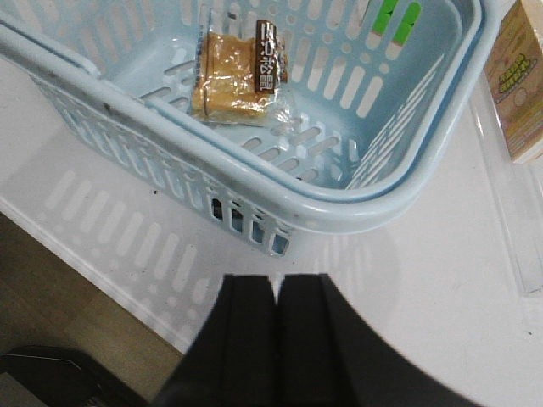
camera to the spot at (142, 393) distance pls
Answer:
1.102 m.
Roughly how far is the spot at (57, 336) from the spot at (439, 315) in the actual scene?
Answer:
1.093 m.
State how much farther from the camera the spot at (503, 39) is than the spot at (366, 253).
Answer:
0.074 m.
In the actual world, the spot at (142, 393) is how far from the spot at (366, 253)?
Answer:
0.951 m.
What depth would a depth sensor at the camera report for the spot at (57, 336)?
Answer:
1.141 m.
